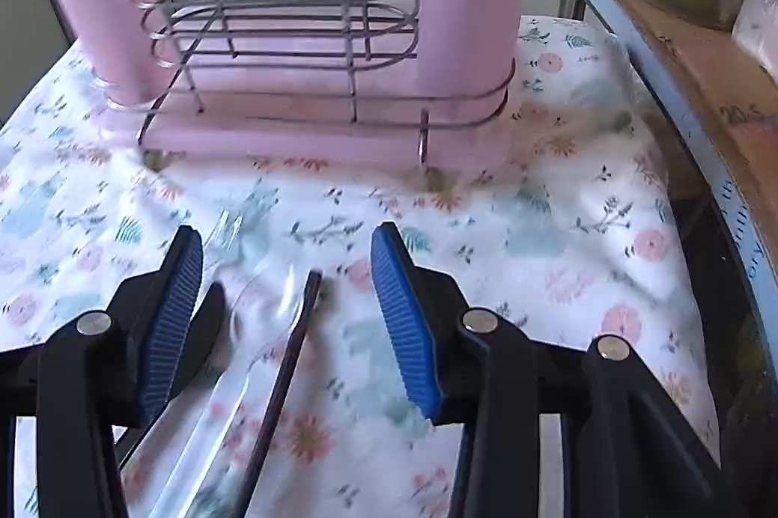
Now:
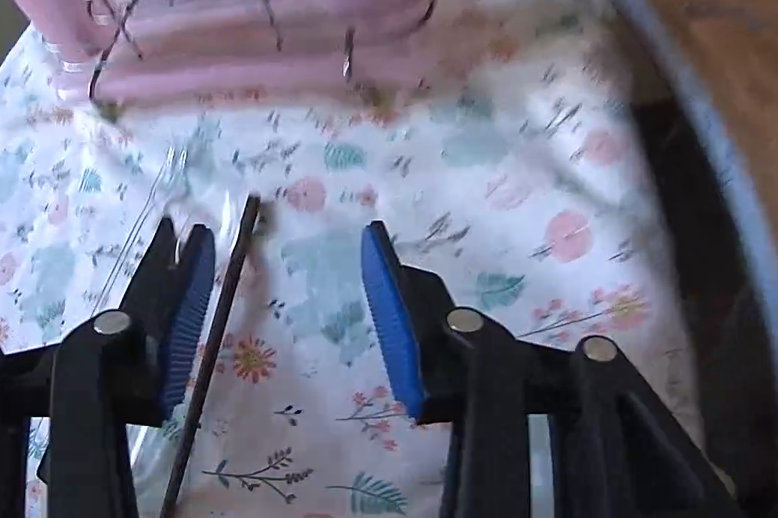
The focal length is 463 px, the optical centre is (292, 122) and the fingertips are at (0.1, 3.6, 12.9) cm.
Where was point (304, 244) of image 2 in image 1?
[367, 325]
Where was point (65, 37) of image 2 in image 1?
[120, 75]
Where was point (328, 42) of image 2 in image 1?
[403, 121]
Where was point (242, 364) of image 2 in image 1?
[297, 443]
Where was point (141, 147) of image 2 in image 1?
[190, 205]
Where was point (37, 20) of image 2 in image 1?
[90, 52]
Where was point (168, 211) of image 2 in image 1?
[218, 277]
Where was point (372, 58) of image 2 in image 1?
[443, 143]
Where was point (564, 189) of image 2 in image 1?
[618, 282]
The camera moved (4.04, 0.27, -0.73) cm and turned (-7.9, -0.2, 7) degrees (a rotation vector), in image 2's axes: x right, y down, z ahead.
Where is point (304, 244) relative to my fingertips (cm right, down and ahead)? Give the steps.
Same point in image 1: (367, 325)
Lens distortion: too large to triangulate
Estimated depth ≈ 22.2 cm
Right of the camera ≈ 0.6 cm
Down from the camera ≈ 6.0 cm
Offset = (right, down, depth) - fingertips = (0.6, 6.0, 22.2) - (0.1, 3.6, 12.9) = (0.5, 2.4, 9.3) cm
Would the fingertips close on that exact spot? no
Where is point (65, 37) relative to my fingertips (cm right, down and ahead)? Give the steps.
Same point in image 1: (120, 75)
Lens distortion: too large to triangulate
Estimated depth ≈ 28.0 cm
Right of the camera ≈ -15.2 cm
Down from the camera ≈ -5.7 cm
Offset = (right, down, depth) - fingertips = (-15.2, -5.7, 28.0) - (0.1, 3.6, 12.9) = (-15.3, -9.3, 15.1) cm
Would the fingertips close on that exact spot? no
